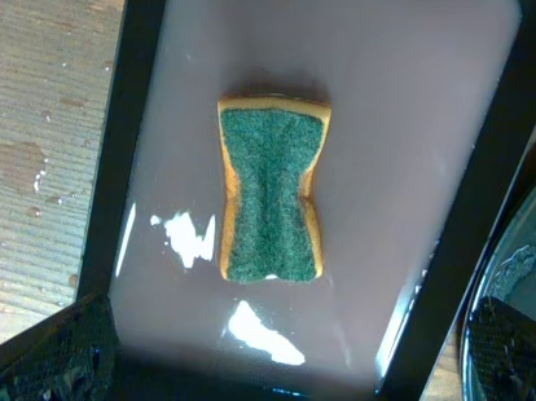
[INFO] required gripper move to reach the brown rectangular tray near <420, 104> (centimeters; count left and down and forward as positive): (-6.8, -0.5, 14.5)
